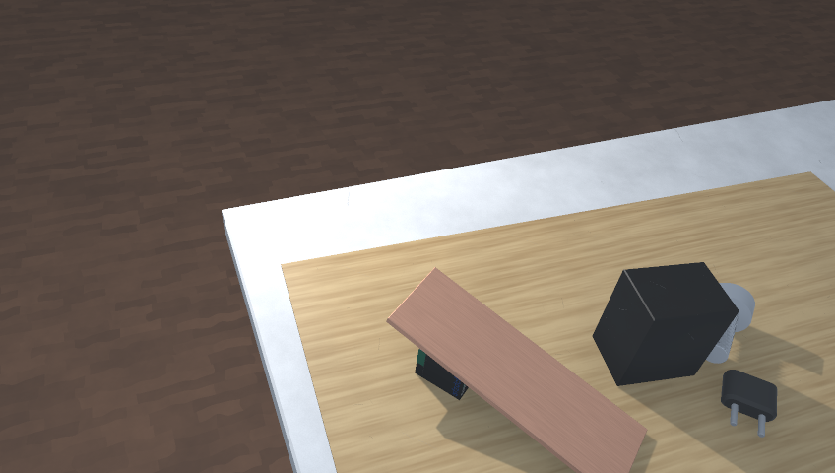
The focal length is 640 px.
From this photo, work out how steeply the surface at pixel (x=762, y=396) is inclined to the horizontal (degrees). 0°
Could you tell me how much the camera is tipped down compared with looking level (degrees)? 43°
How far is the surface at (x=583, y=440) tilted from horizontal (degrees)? 14°
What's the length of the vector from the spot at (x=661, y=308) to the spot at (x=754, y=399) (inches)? 4.3 inches
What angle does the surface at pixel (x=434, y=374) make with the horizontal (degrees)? 90°
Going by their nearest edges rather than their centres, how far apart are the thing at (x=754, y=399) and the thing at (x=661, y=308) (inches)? 0.7 inches
